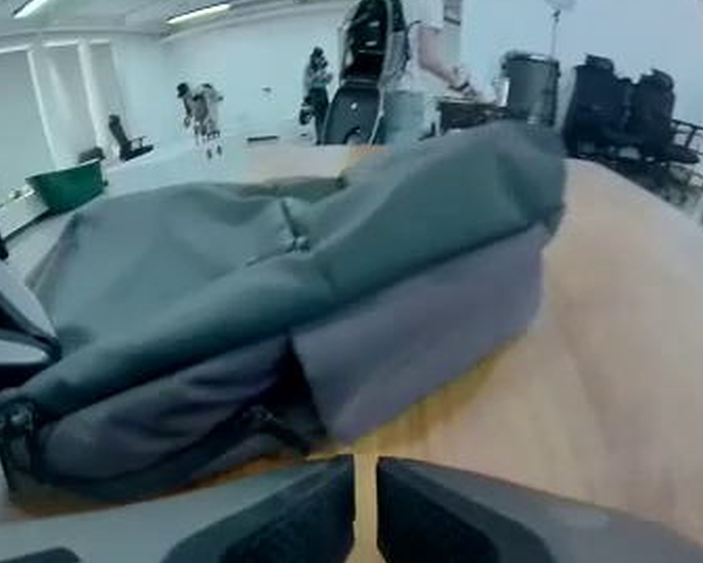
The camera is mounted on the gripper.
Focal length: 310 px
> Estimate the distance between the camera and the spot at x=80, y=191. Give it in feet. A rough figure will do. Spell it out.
thirteen feet
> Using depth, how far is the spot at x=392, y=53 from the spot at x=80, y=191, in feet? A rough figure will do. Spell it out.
sixteen feet
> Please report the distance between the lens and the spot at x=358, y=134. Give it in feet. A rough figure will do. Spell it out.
five feet
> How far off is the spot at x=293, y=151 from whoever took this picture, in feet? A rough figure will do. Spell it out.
three feet
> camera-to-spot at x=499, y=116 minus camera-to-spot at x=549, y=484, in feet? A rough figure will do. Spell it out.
five feet
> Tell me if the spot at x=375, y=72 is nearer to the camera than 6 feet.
yes
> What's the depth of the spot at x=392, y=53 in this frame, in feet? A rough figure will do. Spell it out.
four feet
